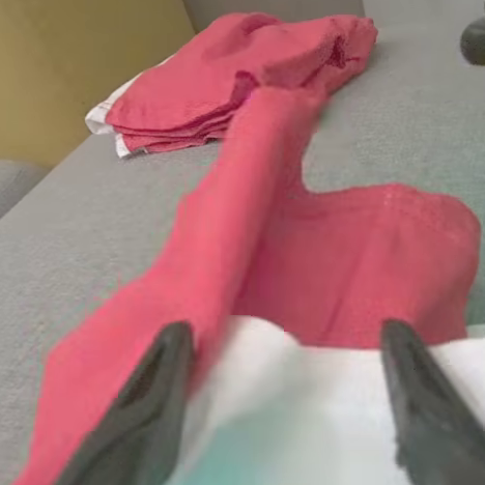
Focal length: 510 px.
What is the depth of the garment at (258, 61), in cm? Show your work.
Physical size ≈ 21.0 cm
Edges: (91, 129), (366, 18)
Size in the image = sqrt((366 - 91)^2 + (129 - 18)^2) = 297 px
Distance from the camera = focal length * physical size / size in the image = 510 * 21.0 / 297 = 36.1 cm
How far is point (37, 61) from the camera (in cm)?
55.7
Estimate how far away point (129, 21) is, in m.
0.633
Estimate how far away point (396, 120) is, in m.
0.285
